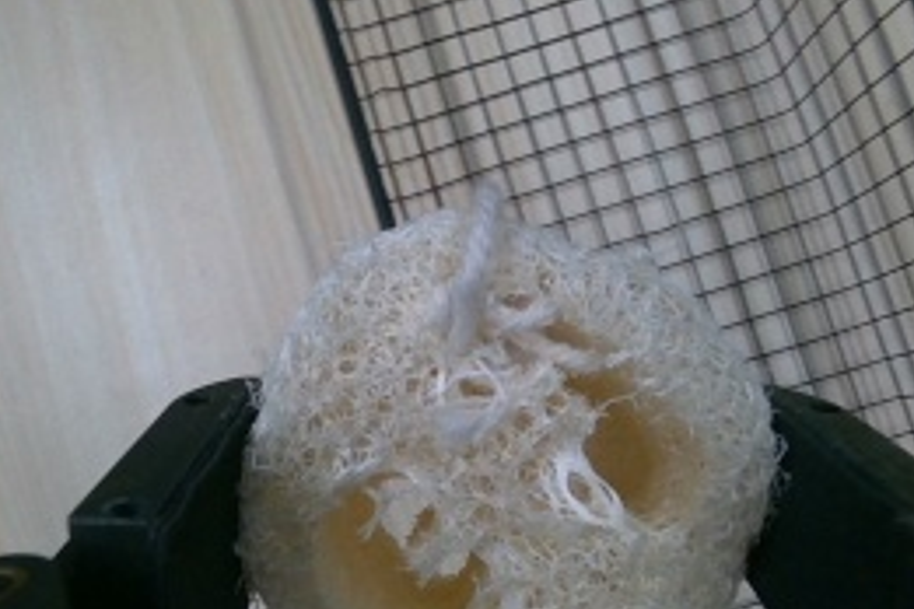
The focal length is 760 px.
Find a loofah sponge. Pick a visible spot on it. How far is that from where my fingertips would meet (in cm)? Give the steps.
Where the fingertips would meet: at (482, 415), depth ≈ 11.2 cm
Loofah sponge: at (509, 474), depth ≈ 7.3 cm
Forward = object depth − fingertip depth = 7.3 − 11.2 = -3.9 cm
Right of the fingertips ≈ 0.0 cm
Down from the fingertips ≈ 0.3 cm
Total distance = √(forward² + right² + down²) = √((-3.9)² + 0.0² + 0.3²) = 3.9 cm
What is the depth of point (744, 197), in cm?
26.3
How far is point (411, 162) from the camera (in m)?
0.271
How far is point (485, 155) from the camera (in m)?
0.269
